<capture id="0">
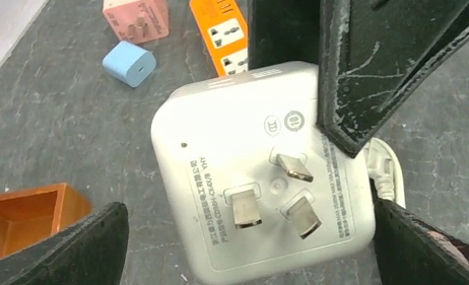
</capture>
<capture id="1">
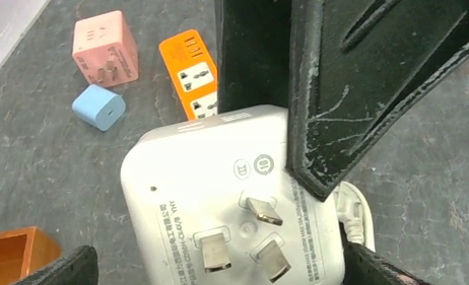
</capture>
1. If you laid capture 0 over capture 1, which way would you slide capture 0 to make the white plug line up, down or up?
down
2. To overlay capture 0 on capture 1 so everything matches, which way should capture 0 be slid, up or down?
down
